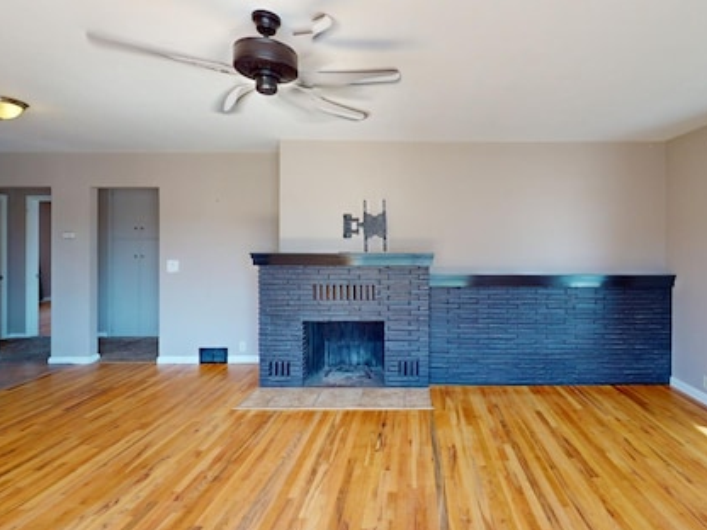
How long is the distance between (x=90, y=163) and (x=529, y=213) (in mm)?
5069

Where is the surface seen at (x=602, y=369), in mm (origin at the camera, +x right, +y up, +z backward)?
(2537, -1062, -4258)

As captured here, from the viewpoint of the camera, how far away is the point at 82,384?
16.1 ft

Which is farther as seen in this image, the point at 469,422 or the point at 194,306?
the point at 194,306

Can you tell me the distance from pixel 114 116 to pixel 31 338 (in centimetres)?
485

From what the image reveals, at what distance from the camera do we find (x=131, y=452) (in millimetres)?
3207

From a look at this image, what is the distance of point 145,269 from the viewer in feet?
24.0

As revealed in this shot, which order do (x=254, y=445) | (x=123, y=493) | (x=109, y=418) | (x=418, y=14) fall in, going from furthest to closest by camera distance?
(x=109, y=418), (x=254, y=445), (x=123, y=493), (x=418, y=14)

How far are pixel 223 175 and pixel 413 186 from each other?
7.63 ft

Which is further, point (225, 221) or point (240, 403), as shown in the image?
point (225, 221)

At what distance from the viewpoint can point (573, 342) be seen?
4316 mm

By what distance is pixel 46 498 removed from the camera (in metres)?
2.67

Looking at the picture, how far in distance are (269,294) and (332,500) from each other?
248 centimetres

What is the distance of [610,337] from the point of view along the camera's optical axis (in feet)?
14.0

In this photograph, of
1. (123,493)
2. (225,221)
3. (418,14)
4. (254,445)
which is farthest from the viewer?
(225,221)

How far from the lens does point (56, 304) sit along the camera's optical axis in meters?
5.87

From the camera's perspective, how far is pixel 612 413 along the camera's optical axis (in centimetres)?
344

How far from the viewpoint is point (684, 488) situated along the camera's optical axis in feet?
7.50

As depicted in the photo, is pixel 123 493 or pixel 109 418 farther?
pixel 109 418

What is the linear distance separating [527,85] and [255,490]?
10.1 ft

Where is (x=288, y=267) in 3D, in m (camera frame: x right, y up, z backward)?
(-0.60, -0.03, -4.59)

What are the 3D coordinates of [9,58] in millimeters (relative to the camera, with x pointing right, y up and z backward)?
(-2014, 1228, -3079)

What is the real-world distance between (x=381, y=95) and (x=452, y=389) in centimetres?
275
